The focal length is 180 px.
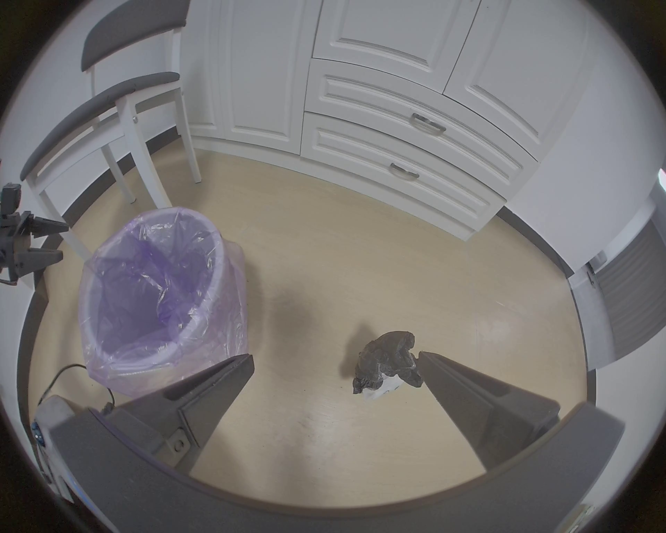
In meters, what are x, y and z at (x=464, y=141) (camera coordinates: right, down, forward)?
(0.403, -0.383, 0.401)

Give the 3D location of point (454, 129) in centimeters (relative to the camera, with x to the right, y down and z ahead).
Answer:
(36.3, -40.9, 38.9)

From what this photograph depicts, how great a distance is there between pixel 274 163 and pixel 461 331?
968mm

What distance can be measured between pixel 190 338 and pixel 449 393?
20.0cm

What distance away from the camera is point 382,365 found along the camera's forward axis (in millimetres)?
271

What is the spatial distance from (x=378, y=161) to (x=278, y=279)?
521mm

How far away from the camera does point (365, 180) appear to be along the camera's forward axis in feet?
2.174

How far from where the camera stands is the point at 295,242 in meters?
0.521

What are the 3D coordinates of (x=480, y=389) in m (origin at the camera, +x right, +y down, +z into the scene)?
(0.054, 0.045, 0.046)

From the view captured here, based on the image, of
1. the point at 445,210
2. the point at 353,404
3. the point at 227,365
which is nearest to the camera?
the point at 227,365

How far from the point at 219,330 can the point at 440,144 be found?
0.700m

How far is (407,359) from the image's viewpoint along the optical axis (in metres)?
0.243

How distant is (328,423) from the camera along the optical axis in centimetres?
29.6

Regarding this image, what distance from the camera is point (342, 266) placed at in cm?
50.7

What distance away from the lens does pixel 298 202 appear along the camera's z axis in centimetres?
62.1

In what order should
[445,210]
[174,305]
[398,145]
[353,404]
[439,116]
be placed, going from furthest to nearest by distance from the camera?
[445,210] > [398,145] > [439,116] > [353,404] > [174,305]

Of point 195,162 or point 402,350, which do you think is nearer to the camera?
point 402,350

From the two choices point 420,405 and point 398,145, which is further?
point 398,145

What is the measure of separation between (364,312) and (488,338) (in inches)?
18.04

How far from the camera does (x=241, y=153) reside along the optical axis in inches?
28.36

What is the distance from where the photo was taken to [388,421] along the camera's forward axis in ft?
1.020

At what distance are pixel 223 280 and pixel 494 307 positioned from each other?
83.4 centimetres

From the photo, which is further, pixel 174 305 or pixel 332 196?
pixel 332 196
